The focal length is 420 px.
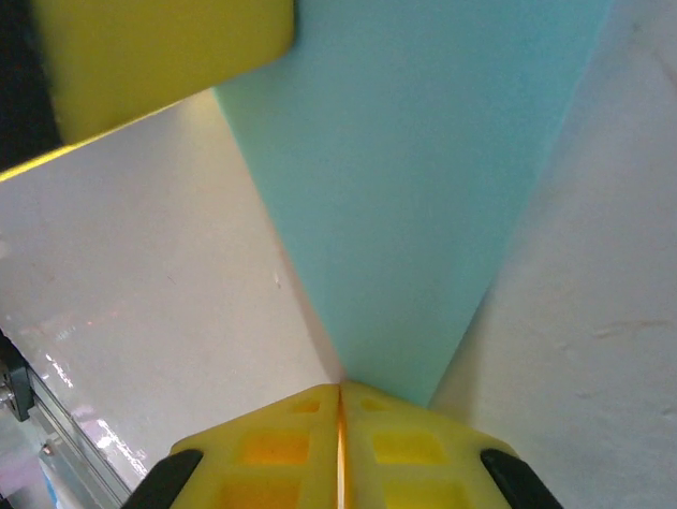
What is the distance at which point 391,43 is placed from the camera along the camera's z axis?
0.061 meters

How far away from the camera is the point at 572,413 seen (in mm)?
64

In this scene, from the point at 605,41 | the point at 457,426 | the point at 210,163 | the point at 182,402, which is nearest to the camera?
the point at 605,41

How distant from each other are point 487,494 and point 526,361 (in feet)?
0.068

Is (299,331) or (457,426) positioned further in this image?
(299,331)

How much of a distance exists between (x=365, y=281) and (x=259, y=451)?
0.114 feet

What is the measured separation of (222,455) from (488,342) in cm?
4.5

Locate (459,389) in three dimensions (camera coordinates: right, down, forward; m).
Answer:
(0.021, 0.024, 0.075)

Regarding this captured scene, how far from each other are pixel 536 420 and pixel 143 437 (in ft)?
0.564

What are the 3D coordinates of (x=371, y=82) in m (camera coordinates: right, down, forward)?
(0.005, -0.026, 0.064)

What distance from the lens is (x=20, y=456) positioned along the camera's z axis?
1.167 feet

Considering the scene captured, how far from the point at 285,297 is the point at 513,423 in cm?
5.1

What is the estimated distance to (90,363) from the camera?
7.54 inches

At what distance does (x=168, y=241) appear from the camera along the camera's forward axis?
0.377 feet

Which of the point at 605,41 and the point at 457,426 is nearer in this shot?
the point at 605,41

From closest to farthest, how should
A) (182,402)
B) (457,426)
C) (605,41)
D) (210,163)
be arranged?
(605,41) < (457,426) < (210,163) < (182,402)

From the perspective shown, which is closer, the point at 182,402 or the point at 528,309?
the point at 528,309

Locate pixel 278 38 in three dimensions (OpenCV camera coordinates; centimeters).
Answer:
(-0.9, -3.3, 6.4)

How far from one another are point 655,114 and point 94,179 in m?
0.137

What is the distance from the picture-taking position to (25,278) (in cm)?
20.7

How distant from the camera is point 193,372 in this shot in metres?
0.132

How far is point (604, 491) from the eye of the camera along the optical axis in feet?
0.210

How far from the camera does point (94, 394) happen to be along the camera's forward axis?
205mm
